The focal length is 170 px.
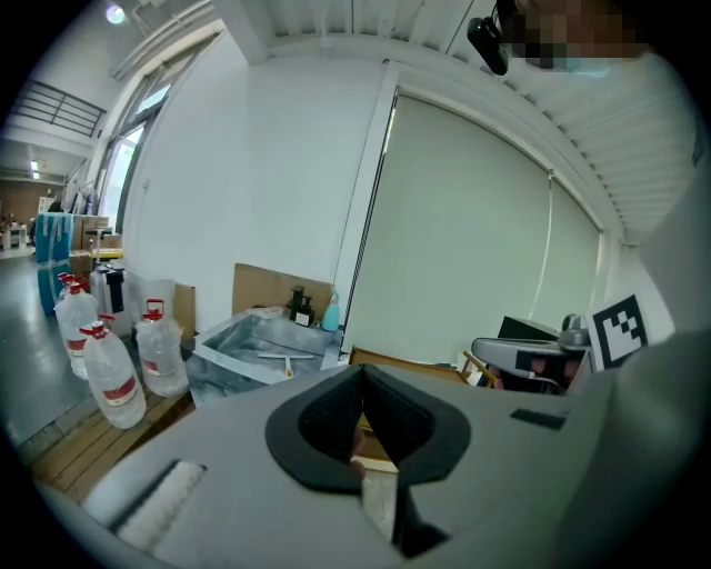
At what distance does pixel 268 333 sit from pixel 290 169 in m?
0.891

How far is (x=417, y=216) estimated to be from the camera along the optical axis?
103.8cm

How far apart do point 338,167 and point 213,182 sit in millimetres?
813

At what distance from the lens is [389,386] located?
0.257 ft

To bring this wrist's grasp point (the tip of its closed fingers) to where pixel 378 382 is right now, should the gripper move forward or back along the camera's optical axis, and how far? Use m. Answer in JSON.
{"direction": "back", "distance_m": 0.023}

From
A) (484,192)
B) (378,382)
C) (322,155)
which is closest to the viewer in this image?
(378,382)

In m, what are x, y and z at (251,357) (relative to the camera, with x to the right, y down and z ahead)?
(-0.444, 0.311, 0.606)

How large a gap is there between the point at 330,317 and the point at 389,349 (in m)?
0.624

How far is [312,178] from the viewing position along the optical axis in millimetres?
808

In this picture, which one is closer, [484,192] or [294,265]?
[294,265]

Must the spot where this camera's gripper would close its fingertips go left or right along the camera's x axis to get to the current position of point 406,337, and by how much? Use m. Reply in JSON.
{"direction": "right", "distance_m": 0.346}

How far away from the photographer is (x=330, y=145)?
2.560 ft

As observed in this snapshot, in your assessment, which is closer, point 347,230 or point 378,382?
point 378,382

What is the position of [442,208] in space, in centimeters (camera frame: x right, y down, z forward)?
(59.2, -52.3, 103.2)

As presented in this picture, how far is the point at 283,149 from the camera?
0.773 metres

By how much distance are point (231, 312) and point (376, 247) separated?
1.012 m

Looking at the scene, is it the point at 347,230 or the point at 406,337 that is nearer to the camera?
the point at 347,230

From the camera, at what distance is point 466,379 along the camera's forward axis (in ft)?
2.606

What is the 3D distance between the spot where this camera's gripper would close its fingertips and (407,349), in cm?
120.8

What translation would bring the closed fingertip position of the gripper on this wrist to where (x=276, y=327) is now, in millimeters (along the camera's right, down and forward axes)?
(-398, 157, 639)

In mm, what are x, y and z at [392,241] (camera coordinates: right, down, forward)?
(231, -274, 1060)

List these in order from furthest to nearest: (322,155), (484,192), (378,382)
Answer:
(484,192) > (322,155) > (378,382)

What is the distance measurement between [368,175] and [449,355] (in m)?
1.405

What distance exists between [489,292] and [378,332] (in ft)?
3.103

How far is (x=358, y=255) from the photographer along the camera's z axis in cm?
86.4

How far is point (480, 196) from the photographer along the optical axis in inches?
40.37

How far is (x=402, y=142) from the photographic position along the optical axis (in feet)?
3.149
